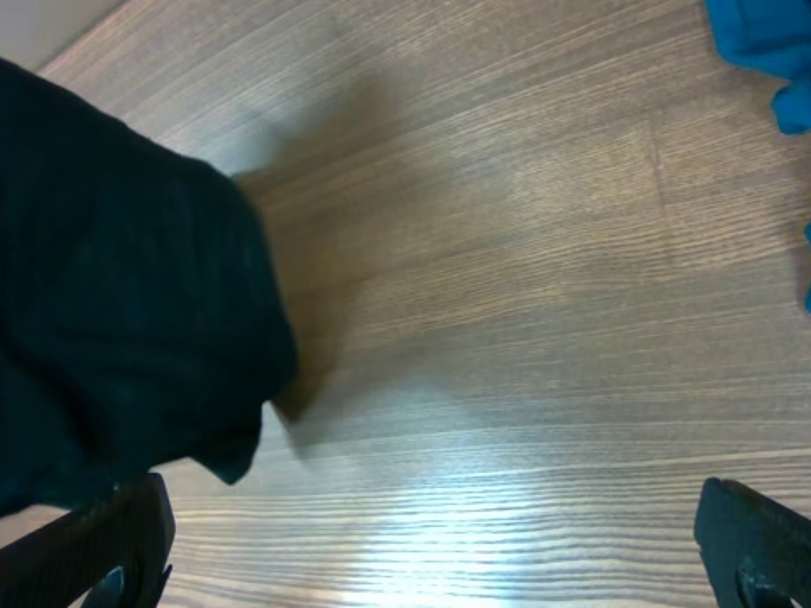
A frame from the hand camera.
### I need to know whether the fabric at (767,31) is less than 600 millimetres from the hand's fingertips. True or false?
True

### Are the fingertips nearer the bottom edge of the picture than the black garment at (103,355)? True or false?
True

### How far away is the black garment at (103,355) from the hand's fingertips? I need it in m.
Approximately 0.310 metres

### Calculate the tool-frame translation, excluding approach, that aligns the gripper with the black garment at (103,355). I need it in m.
0.207 metres to the left, 0.093 metres down

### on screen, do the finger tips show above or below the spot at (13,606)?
Above

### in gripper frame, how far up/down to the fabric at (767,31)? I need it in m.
0.083 metres up

